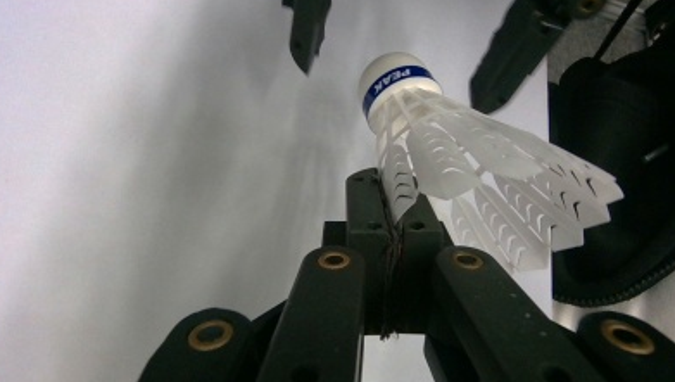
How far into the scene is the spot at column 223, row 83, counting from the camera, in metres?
0.193 metres
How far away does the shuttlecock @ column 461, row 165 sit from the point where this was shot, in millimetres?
87 millimetres
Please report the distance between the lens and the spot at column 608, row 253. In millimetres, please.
207 millimetres
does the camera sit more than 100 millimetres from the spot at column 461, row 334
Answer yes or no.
No
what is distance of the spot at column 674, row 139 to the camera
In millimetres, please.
231 millimetres
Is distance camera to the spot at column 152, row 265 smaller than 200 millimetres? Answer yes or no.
Yes
